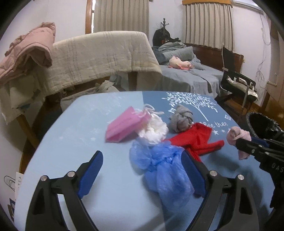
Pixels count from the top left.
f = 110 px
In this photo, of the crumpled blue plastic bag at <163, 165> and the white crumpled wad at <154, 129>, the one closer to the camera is the crumpled blue plastic bag.
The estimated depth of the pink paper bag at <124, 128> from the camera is 191 mm.
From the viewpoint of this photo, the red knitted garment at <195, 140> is 189 mm away.
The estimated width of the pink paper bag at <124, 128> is 43 mm.
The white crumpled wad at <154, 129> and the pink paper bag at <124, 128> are 54 mm apart.
